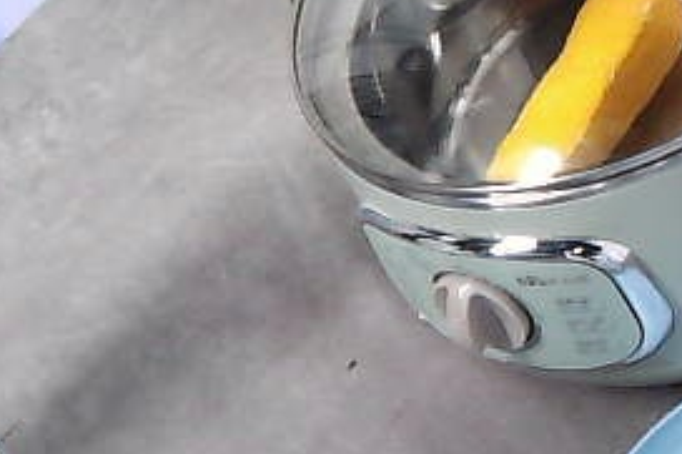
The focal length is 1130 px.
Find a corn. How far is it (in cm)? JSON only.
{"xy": [600, 76], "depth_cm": 44.1}
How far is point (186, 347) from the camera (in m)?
0.587
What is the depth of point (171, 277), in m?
0.621
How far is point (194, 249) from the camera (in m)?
0.627
